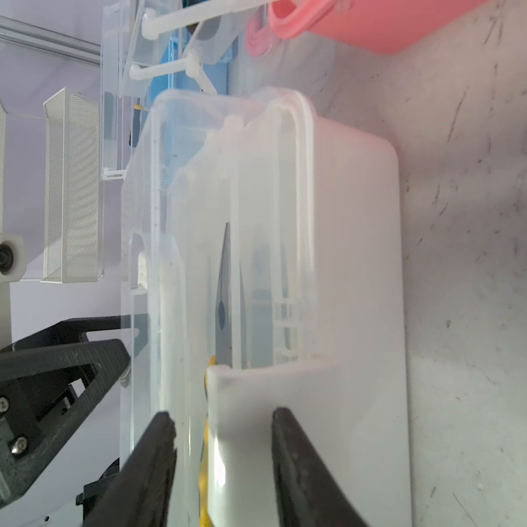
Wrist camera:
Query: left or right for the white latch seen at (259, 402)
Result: right
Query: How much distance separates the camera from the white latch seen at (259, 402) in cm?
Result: approximately 9.2 cm
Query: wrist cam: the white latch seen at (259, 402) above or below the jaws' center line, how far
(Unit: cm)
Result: up by 1.0 cm
